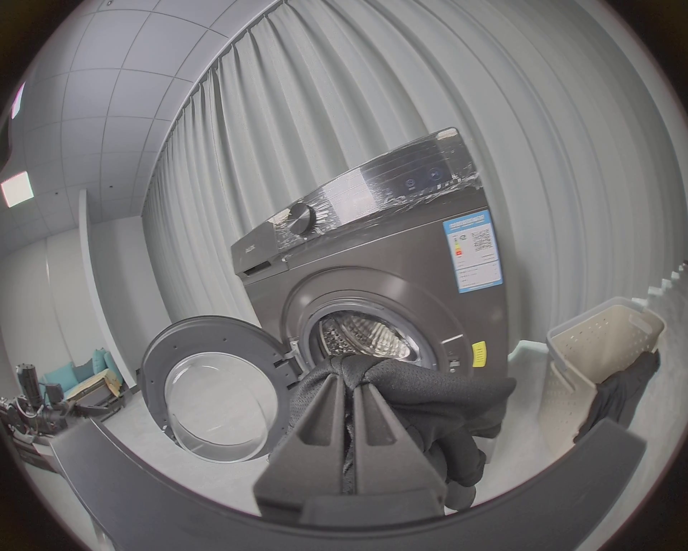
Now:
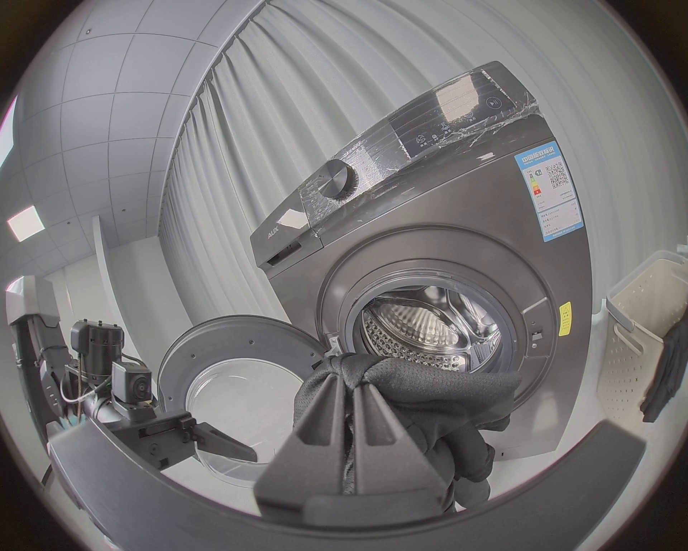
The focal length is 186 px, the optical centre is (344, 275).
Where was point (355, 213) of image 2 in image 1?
[314, 249]
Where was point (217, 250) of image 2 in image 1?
[199, 241]
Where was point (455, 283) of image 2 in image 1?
[386, 313]
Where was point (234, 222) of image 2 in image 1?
[219, 217]
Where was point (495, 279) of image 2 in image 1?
[418, 315]
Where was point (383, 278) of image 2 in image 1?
[333, 301]
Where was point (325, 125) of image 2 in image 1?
[314, 139]
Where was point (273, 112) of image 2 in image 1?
[268, 117]
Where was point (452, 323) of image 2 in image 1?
[402, 338]
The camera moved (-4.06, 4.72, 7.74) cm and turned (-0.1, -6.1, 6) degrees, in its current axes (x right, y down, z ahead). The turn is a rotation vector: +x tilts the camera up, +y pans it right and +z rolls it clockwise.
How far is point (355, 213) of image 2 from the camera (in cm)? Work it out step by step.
Match in image 1: (314, 249)
Lens distortion: small
Without the rotation = (314, 249) rotated by (0.1, 6.1, -6) degrees = (331, 251)
Disparity in y = 251 - 213 = 38 px
Pixels from centre = 251 - 275 = -24 px
Depth = (focal length * move down - pixels from centre * move ahead) / disparity = (186 * 4.72 - (-24) * 7.74) / 38 = (877.92 - (-185.76)) / 38 = 1063.68 / 38 = 28.0 cm
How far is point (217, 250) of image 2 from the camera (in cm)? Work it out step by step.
Match in image 1: (199, 241)
Lens distortion: too large to triangulate
Depth by eye ≈ 149.4 cm
